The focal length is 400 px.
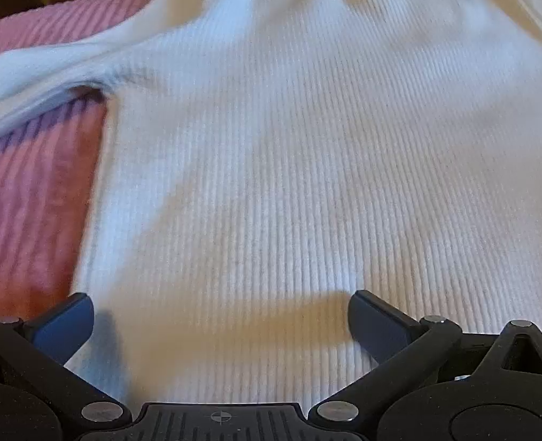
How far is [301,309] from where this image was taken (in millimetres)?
147

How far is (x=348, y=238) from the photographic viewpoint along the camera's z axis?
16.1 cm

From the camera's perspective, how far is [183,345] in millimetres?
141

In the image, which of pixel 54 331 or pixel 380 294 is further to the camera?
pixel 380 294

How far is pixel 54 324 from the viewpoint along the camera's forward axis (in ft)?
0.339

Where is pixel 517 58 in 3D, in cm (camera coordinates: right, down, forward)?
(17.6, -10.8, 22.5)

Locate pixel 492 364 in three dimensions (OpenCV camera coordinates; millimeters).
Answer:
(49, 31, 74)

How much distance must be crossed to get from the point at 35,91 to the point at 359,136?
20.0cm

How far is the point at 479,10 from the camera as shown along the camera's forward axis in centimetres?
26.4

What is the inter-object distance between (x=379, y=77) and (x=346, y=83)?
2.2cm

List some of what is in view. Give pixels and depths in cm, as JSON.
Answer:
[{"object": "white ribbed turtleneck sweater", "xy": [325, 124], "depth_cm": 20.1}]

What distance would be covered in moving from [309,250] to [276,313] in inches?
1.14

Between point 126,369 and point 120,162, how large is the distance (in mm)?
102

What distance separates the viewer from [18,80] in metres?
0.226

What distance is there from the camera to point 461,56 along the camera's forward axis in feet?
0.735

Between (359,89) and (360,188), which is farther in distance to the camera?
(359,89)

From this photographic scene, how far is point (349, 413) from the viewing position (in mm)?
66

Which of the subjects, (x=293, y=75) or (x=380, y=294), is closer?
(x=380, y=294)
